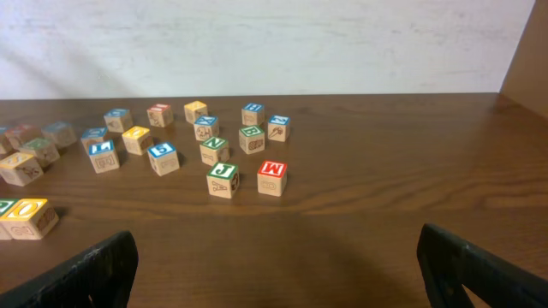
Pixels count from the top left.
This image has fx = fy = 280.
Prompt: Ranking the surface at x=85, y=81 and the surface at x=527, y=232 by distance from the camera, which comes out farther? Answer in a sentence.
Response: For the surface at x=85, y=81 versus the surface at x=527, y=232, the deeper object is the surface at x=85, y=81.

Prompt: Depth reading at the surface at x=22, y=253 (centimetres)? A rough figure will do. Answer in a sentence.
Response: The image puts the surface at x=22, y=253 at a depth of 27cm.

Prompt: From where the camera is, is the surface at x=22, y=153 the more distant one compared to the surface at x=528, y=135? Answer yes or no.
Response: no

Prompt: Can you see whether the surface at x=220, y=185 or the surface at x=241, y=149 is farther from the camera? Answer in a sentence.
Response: Between the surface at x=220, y=185 and the surface at x=241, y=149, the one lying at greater depth is the surface at x=241, y=149.

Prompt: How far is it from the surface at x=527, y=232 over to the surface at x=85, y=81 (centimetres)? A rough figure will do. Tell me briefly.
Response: Straight-line distance, the surface at x=527, y=232 to the surface at x=85, y=81: 76cm.

